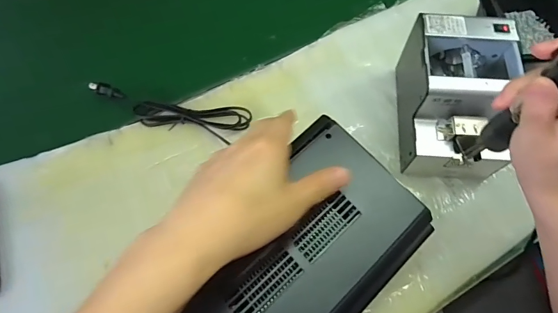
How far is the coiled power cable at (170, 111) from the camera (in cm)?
54.7
